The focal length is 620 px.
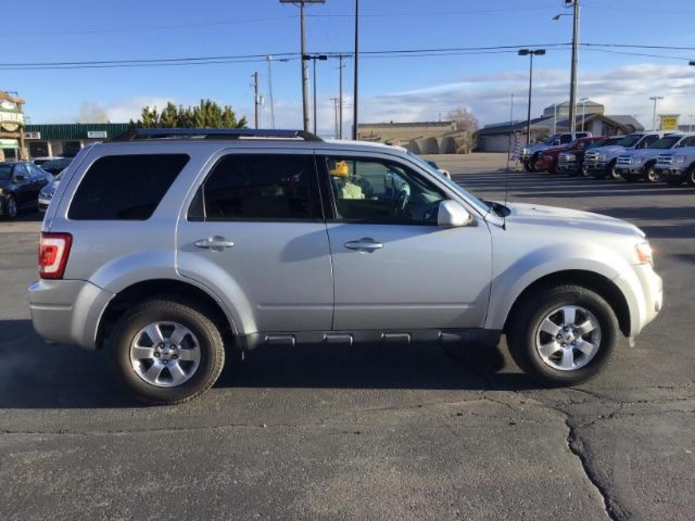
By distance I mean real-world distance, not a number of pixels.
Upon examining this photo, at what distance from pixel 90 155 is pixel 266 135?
125 cm

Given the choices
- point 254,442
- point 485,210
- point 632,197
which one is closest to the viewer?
point 254,442

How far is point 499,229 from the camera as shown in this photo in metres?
4.47

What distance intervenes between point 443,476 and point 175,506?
144cm

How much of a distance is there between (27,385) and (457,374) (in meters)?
3.42

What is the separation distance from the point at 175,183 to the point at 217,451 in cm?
185

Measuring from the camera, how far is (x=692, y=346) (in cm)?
557

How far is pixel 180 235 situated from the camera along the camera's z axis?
430 cm

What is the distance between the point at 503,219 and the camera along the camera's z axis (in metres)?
4.61

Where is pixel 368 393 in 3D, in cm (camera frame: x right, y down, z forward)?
(15, 100, 467)

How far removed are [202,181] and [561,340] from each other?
9.35 feet

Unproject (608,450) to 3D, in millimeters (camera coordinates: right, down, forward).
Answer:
(1560, 1133, 3711)

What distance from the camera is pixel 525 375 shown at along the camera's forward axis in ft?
16.2

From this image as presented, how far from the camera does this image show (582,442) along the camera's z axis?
383cm

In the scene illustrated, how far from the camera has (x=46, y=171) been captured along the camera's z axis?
2191 centimetres

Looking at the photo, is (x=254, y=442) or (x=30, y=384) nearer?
(x=254, y=442)

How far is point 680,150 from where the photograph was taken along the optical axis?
71.1 feet

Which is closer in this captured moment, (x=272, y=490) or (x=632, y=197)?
(x=272, y=490)

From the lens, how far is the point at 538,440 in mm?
3871

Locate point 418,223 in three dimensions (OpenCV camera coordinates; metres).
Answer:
(0.51, -0.27, 4.45)

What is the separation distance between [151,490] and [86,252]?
5.71 feet

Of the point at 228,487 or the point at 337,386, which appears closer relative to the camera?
the point at 228,487

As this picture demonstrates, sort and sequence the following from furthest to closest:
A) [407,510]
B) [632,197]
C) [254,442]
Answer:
[632,197], [254,442], [407,510]
